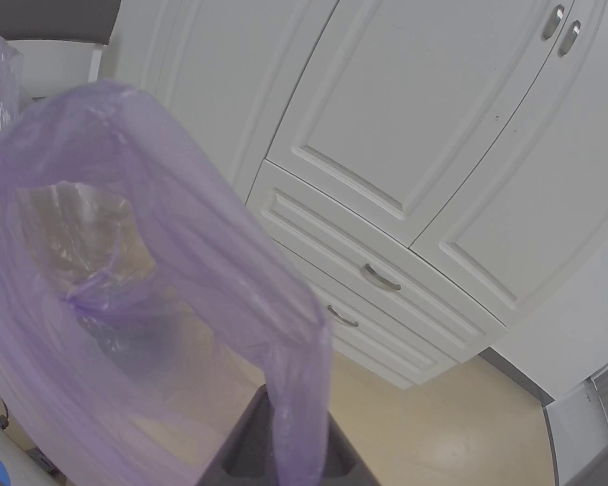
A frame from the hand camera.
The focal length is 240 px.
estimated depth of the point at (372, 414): 641 mm
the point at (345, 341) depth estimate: 732 mm
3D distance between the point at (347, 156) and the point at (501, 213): 355 mm
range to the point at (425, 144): 436 mm
